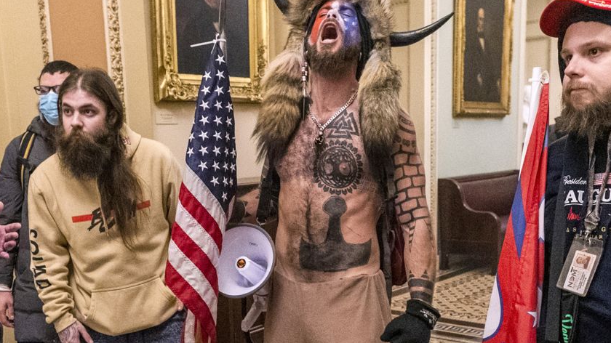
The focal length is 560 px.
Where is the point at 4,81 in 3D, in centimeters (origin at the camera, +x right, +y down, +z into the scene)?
(-172, -52, 331)

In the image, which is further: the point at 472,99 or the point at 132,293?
the point at 472,99

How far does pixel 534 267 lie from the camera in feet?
5.36

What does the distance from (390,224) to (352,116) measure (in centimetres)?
42

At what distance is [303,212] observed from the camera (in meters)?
2.04

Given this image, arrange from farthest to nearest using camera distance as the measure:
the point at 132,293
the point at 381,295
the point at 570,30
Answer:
1. the point at 132,293
2. the point at 381,295
3. the point at 570,30

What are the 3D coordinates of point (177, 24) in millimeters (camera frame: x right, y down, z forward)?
(-979, -1136, 4371)

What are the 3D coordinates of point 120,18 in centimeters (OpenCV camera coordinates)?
(-123, -102, 379)

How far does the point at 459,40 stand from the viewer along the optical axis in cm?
749

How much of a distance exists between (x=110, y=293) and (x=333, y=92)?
124 cm

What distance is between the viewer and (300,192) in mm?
2062

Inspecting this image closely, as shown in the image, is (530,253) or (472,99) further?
(472,99)

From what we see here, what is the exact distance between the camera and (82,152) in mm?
2371

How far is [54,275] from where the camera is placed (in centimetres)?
238

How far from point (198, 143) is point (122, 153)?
46 centimetres

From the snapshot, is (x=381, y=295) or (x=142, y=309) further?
(x=142, y=309)

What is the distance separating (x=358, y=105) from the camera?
6.66 feet

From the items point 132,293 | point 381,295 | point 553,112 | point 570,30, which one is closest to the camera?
point 570,30

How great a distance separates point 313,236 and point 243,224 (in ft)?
1.15

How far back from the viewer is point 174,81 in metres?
4.32

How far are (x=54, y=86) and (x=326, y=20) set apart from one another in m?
1.67

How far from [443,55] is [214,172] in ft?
19.0

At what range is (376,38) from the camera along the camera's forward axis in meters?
2.06
